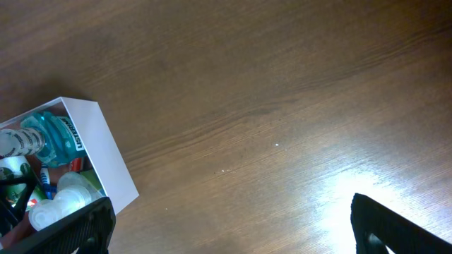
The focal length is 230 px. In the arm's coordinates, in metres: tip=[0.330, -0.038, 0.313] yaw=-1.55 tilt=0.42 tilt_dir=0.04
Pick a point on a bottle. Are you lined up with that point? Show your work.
Bottle: at (46, 138)
Where the gripper would land: (226, 144)
Error right in the image: about -0.227 m
Error up in the image: about 0.018 m
Image right, in the arm's axes = (cos(yaw), sin(yaw)) = (cos(-1.55), sin(-1.55)) = (0.021, -1.000)
Image up, in the arm's axes = (-sin(yaw), cos(yaw)) = (1.000, 0.021)
Move = error right * image right + error up * image up = -0.227 * (0.021, -1.000) + 0.018 * (1.000, 0.021) = (0.013, 0.227) m
New position = tip + move = (0.330, -0.038) + (0.013, 0.227) = (0.343, 0.189) m
Distance to move = sqrt(0.013^2 + 0.227^2) = 0.227 m
Lined up (within 0.02 m)? 0.227 >= 0.02, so no
